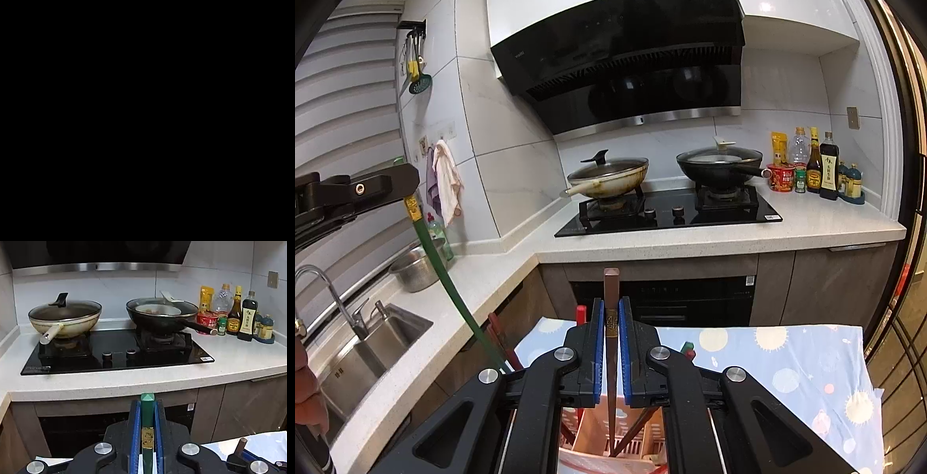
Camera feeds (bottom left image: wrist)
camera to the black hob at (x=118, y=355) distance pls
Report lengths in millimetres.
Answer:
899 mm.
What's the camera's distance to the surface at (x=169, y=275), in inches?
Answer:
46.1 in.
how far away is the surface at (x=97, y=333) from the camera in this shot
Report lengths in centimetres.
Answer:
111.8 cm.
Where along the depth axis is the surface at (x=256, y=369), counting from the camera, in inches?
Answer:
32.4 in.
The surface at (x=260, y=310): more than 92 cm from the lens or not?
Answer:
Yes.
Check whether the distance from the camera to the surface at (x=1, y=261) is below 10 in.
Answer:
No.
